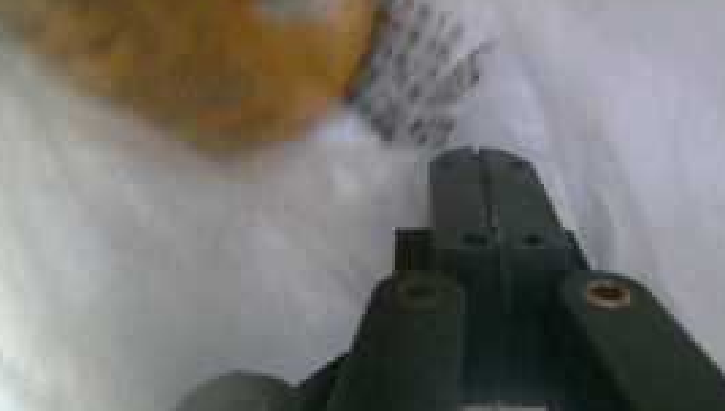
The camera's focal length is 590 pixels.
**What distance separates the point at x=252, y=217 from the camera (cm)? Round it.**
About 14cm.

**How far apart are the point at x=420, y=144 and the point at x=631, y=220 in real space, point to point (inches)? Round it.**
About 2in.

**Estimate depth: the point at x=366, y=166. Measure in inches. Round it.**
About 5in.

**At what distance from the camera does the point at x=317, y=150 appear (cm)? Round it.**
About 14cm.

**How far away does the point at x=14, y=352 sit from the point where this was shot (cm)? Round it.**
About 15cm.

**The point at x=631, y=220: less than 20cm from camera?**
Yep.

